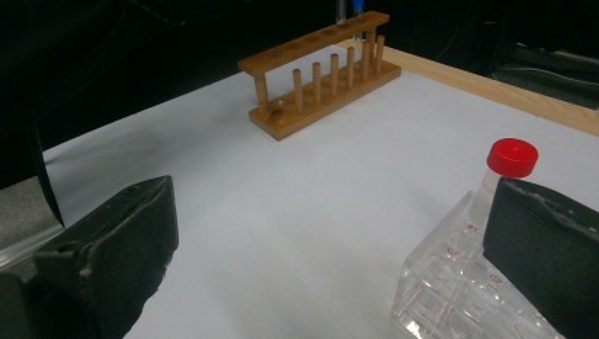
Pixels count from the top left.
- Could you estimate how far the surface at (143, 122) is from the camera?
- 45.4 cm.
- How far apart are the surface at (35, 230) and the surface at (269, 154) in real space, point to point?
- 125.8 cm.
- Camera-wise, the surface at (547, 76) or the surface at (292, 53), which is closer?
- The surface at (292, 53).
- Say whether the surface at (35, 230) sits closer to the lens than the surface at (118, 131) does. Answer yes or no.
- No.
